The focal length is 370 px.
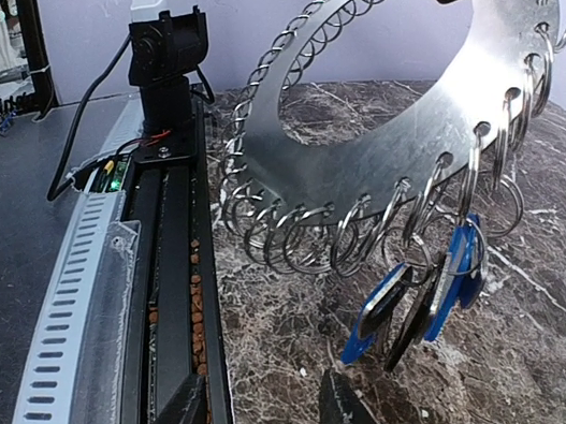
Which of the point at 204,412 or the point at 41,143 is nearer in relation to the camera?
the point at 204,412

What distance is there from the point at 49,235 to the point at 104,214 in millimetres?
55

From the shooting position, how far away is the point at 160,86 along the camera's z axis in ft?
1.264

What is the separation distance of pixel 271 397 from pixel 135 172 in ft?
0.906

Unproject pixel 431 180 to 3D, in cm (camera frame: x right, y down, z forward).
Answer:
(3.3, -0.7, 7.8)

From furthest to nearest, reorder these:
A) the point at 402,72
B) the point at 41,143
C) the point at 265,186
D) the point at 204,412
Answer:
the point at 402,72 > the point at 41,143 > the point at 265,186 > the point at 204,412

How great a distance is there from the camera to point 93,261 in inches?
10.00

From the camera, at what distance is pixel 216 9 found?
0.556 metres

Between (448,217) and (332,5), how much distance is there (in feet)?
0.687

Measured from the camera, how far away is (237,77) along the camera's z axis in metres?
0.633

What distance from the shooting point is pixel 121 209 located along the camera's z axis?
306 mm

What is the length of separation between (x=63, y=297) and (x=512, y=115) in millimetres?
268

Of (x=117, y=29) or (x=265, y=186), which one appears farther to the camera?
(x=117, y=29)

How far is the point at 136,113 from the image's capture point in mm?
506

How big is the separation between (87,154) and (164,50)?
0.163m

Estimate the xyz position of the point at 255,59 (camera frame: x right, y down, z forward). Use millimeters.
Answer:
(-48, -273, 621)

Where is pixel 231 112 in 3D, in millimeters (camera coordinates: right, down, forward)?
(-72, -141, 504)

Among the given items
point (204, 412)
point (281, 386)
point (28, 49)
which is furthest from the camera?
point (28, 49)

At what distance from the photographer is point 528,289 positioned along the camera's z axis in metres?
0.230

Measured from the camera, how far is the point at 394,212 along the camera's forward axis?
0.083 m

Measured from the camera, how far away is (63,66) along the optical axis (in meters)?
0.543

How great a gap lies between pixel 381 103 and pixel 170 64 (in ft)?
1.070

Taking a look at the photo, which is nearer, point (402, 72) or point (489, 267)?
point (489, 267)
